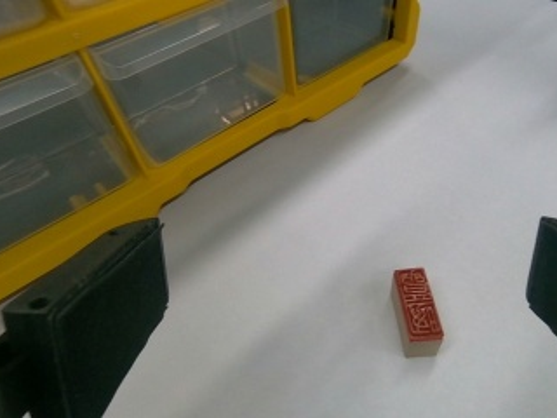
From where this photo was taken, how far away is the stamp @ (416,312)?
16.6 centimetres

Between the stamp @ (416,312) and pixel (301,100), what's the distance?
17.5 centimetres

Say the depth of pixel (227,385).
17.6 centimetres

